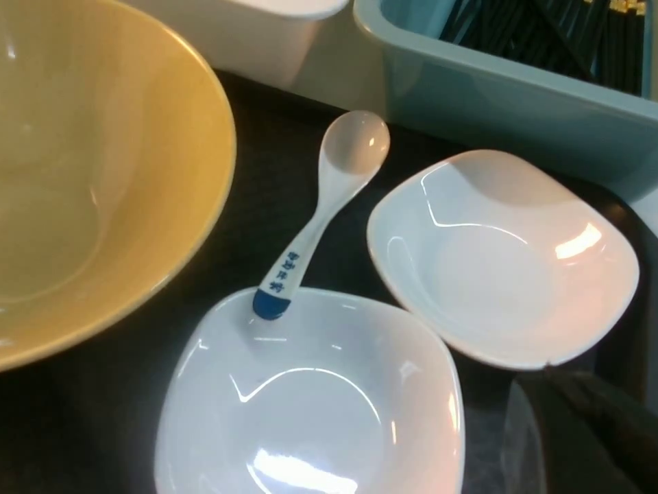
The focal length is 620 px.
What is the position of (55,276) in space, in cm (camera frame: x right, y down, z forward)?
(-14.3, 1.6, 32.5)

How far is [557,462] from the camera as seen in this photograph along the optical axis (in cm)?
8.4

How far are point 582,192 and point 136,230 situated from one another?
10.39 inches

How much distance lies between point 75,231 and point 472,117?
0.237 metres

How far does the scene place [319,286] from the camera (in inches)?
13.39

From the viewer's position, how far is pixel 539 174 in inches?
14.41

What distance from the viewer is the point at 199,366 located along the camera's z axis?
27.9cm

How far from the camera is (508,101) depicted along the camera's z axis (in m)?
0.349

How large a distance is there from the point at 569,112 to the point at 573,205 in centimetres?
5.3

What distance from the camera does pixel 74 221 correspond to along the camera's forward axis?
1.133 feet

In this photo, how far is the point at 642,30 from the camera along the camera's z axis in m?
0.491

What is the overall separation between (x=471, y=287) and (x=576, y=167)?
0.364 feet

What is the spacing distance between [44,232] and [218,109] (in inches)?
4.95

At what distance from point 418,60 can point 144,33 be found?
5.76 inches

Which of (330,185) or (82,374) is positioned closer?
(82,374)

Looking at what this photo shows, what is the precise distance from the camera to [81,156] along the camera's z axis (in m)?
0.356

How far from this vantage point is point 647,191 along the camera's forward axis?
0.386 metres

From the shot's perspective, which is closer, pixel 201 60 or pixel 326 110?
pixel 201 60

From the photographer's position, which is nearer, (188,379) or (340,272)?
(188,379)

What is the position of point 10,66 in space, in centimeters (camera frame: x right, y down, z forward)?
(-17.1, -9.7, 33.7)

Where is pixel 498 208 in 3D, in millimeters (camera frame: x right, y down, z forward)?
(100, -23, 369)
